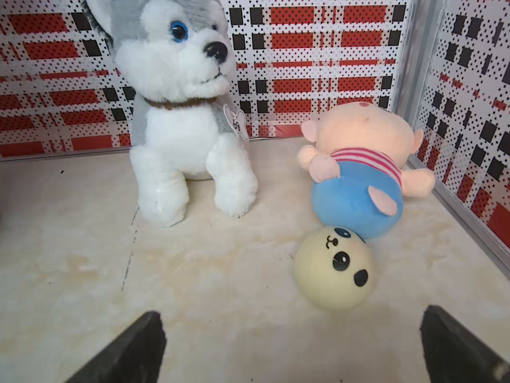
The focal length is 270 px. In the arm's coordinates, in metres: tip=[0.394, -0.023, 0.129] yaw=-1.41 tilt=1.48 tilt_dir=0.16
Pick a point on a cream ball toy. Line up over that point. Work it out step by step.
Cream ball toy: at (335, 269)
Going straight down, the gripper lands: below the picture
Error right in the picture ~ 0.034 m
Error up in the picture ~ 0.091 m
Picture right, in the arm's axes = (cos(yaw), sin(yaw)) = (cos(-1.41), sin(-1.41)) = (0.160, -0.987)
Picture up, in the arm's axes = (-sin(yaw), cos(yaw)) = (0.987, 0.160)
Move = error right * picture right + error up * picture up = 0.034 * (0.160, -0.987) + 0.091 * (0.987, 0.160) = (0.095, -0.019) m
New position = tip + move = (0.394, -0.023) + (0.095, -0.019) = (0.489, -0.042) m
Distance to move = sqrt(0.095**2 + (-0.019)**2) = 0.097 m
Already lined up (within 0.02 m)? 0.097 >= 0.02, so no
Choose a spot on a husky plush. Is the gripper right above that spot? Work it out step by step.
Husky plush: at (172, 88)
Going straight down, the gripper lands: below the picture
Error right in the picture ~ -0.108 m
Error up in the picture ~ 0.192 m
Picture right, in the arm's axes = (cos(yaw), sin(yaw)) = (cos(-1.41), sin(-1.41)) = (0.160, -0.987)
Picture up, in the arm's axes = (-sin(yaw), cos(yaw)) = (0.987, 0.160)
Move = error right * picture right + error up * picture up = -0.108 * (0.160, -0.987) + 0.192 * (0.987, 0.160) = (0.172, 0.137) m
New position = tip + move = (0.394, -0.023) + (0.172, 0.137) = (0.566, 0.114) m
Distance to move = sqrt(0.172**2 + 0.137**2) = 0.220 m
Lined up (within 0.02 m)? 0.220 >= 0.02, so no
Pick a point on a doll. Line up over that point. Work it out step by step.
Doll: at (356, 175)
Going straight down, the gripper lands: below the picture
Error right in the picture ~ 0.059 m
Error up in the picture ~ 0.159 m
Picture right, in the arm's axes = (cos(yaw), sin(yaw)) = (cos(-1.41), sin(-1.41)) = (0.160, -0.987)
Picture up, in the arm's axes = (-sin(yaw), cos(yaw)) = (0.987, 0.160)
Move = error right * picture right + error up * picture up = 0.059 * (0.160, -0.987) + 0.159 * (0.987, 0.160) = (0.166, -0.033) m
New position = tip + move = (0.394, -0.023) + (0.166, -0.033) = (0.560, -0.056) m
Distance to move = sqrt(0.166**2 + (-0.033)**2) = 0.169 m
Already lined up (within 0.02 m)? 0.169 >= 0.02, so no
